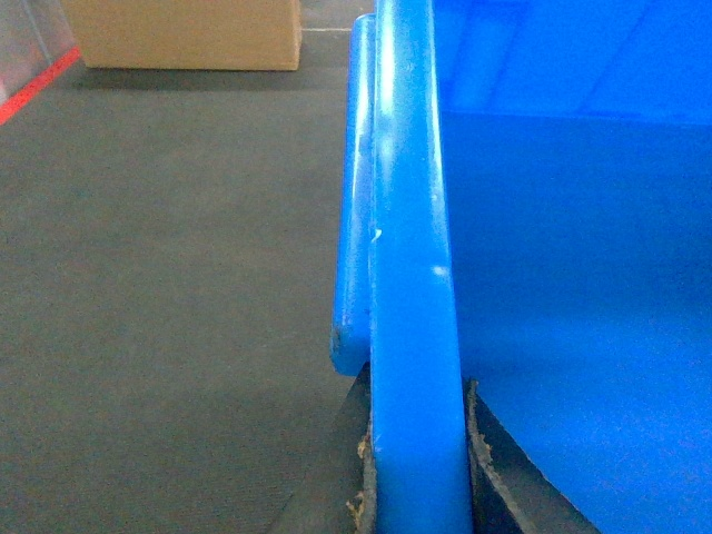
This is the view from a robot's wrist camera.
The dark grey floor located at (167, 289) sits 46.1 cm from the camera.
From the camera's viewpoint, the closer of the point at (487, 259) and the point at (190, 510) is the point at (487, 259).
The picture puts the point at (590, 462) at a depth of 21.4 cm.
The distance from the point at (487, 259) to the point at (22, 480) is 35.8 cm.
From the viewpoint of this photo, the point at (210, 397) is 37.2 cm away.
